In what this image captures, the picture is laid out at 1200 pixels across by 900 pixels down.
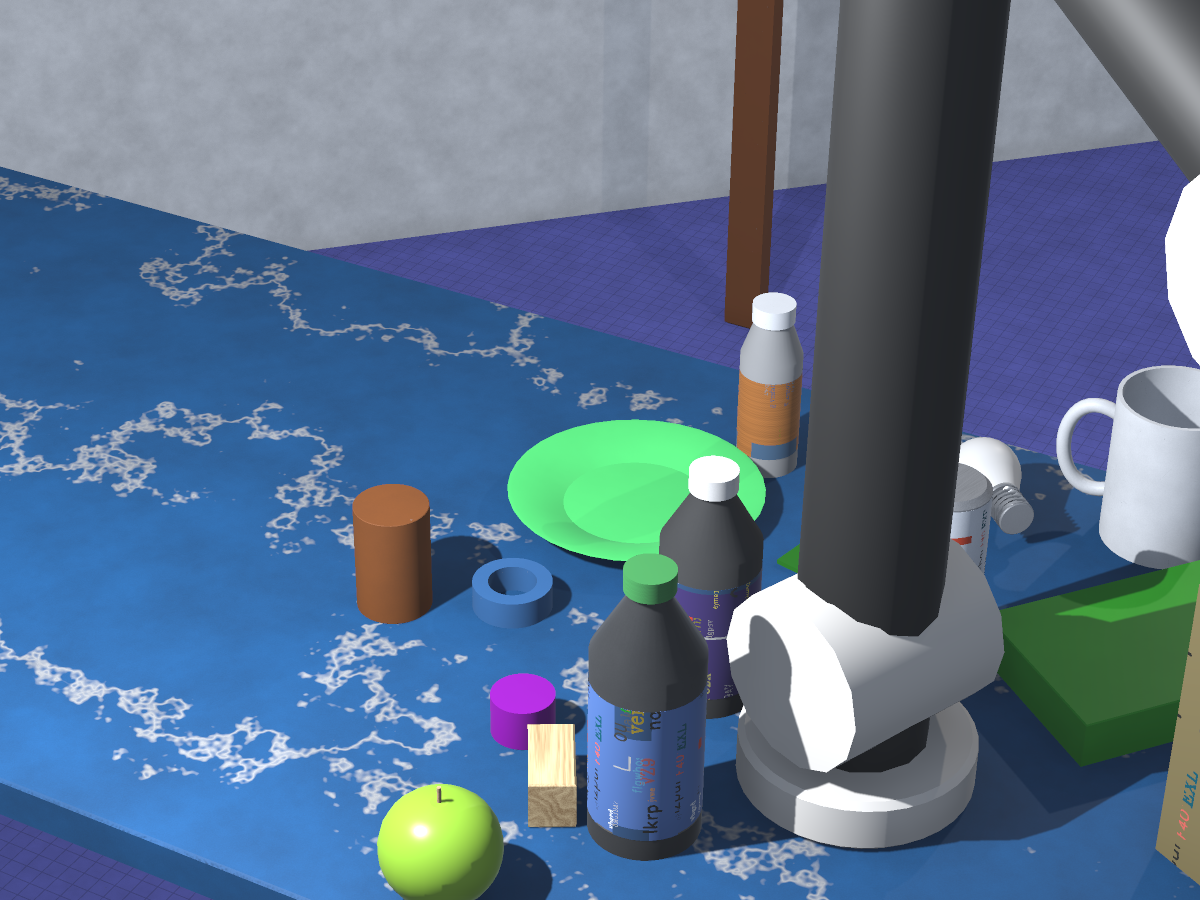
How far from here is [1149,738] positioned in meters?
1.56

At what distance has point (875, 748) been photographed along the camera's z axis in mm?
1477

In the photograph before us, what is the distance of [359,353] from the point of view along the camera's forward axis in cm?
195.3

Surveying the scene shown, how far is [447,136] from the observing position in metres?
3.95

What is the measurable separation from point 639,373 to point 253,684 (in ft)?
1.50

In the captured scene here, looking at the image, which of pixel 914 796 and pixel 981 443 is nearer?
pixel 914 796

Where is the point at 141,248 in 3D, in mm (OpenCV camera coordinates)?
(-372, -164, 2091)

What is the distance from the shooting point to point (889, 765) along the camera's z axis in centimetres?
148.7

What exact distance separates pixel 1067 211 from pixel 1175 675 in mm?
2633

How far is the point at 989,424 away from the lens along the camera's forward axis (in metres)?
3.57

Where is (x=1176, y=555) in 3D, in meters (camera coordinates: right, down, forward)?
(0.384, 0.070, 1.717)

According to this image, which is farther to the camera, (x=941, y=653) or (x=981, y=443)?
(x=981, y=443)

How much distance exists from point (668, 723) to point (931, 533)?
7.02 inches

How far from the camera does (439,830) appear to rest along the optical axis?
140.1cm

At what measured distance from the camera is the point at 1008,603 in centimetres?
168.8

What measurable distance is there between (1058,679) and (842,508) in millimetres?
250

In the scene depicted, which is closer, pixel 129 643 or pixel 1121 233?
pixel 129 643
